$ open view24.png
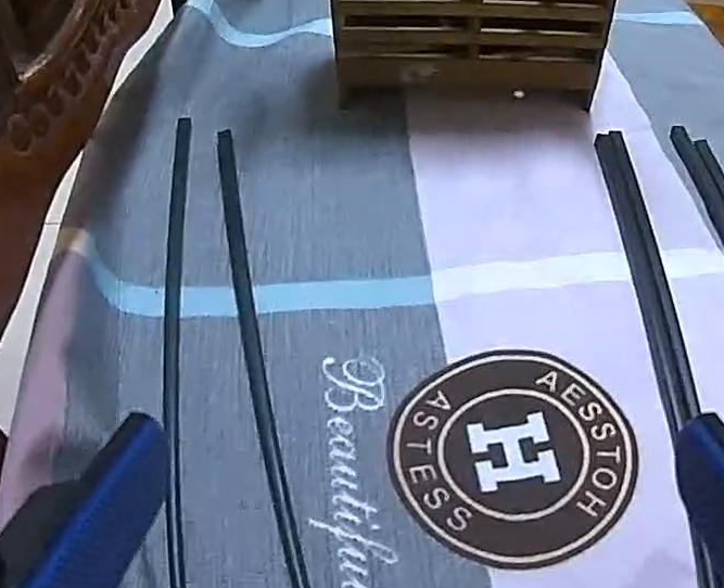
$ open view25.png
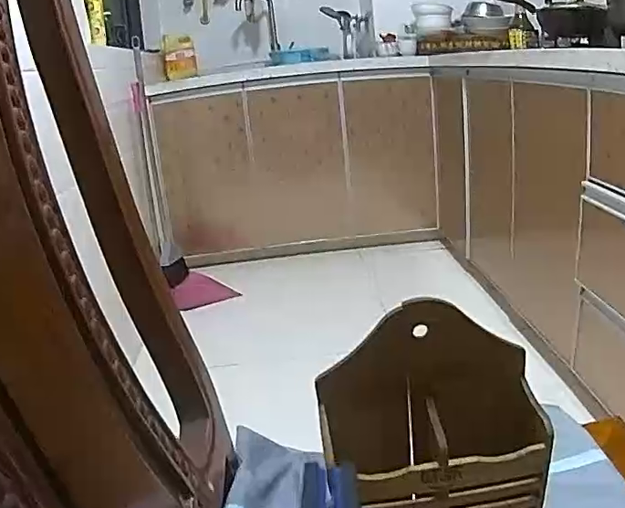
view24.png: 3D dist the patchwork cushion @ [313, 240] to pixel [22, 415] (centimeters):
14.5
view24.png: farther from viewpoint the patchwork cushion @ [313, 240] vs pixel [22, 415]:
patchwork cushion @ [313, 240]
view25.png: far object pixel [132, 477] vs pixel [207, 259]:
pixel [207, 259]
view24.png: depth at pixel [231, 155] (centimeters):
31.9
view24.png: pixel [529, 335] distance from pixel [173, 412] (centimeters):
13.3
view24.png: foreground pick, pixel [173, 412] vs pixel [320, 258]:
pixel [173, 412]
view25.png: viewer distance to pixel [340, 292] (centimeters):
198.4
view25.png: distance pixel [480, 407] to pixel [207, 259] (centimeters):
209.5
